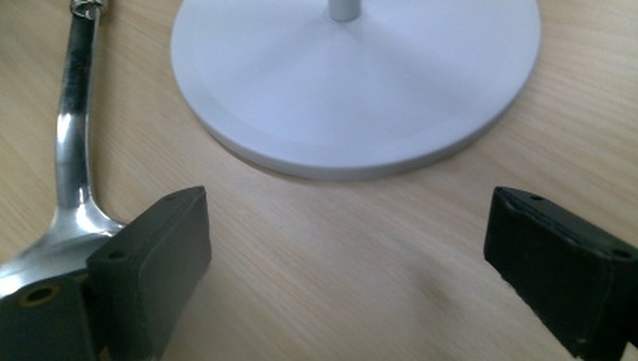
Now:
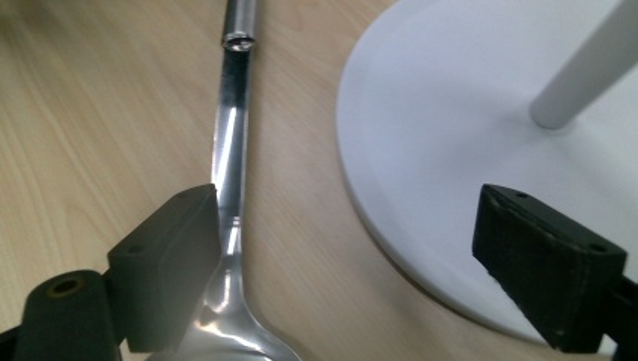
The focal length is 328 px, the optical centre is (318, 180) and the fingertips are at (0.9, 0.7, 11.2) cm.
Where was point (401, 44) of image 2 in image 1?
out of view
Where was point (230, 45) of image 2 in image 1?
[79, 12]
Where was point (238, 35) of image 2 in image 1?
[85, 0]
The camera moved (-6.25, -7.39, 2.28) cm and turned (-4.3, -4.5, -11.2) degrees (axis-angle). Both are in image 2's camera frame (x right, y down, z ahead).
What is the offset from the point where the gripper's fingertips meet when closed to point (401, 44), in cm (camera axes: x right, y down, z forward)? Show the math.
Match in image 1: out of view, so can't triangulate
Depth ≈ 18.3 cm
Right of the camera = (x - centre x) * depth / focal length = (401 - 318) * 18.3 / 328 = 4.6 cm
Down from the camera = (y - centre y) * depth / focal length = (44 - 180) * 18.3 / 328 = -7.6 cm
From the fingertips = (right, down, depth) - fingertips = (4.6, -7.6, 18.3) - (0.9, 0.7, 11.2) = (3.7, -8.3, 7.1) cm
Would the fingertips close on that exact spot? no
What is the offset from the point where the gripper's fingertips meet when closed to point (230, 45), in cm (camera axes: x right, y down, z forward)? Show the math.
Match in image 1: (79, 12)
Lens distortion: small
Corrected for the turn = (79, 12) rotated by (4.3, 4.5, 11.2) degrees = (145, -52)
Shift in y = -52 - 45 = -97 px
Pixels from centre = -52 - 180 = -232 px
Depth = (focal length * move down - pixels from centre * move ahead) / shift = (328 * (-7.39) - (-232) * 2.28) / (-97) = (-2423.92 - (-528.96)) / (-97) = -1894.96 / (-97) = 19.5 cm
Right of the camera = (x - centre x) * depth / focal length = (230 - 318) * 19.5 / 328 = -5.2 cm
Down from the camera = (y - centre y) * depth / focal length = (45 - 180) * 19.5 / 328 = -8.0 cm
From the fingertips = (right, down, depth) - fingertips = (-5.2, -8.0, 19.5) - (0.9, 0.7, 11.2) = (-6.1, -8.7, 8.3) cm
Would the fingertips close on that exact spot? no
